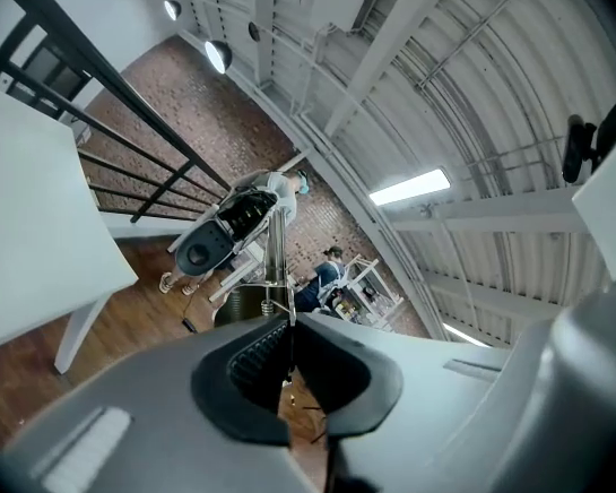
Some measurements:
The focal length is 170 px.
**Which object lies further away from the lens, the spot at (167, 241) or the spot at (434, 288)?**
the spot at (434, 288)

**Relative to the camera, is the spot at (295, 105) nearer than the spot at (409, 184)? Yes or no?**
no

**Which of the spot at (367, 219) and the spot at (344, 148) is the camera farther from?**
the spot at (367, 219)

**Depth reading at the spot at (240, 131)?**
2.68 m

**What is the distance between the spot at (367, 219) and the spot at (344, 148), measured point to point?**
1.48 m

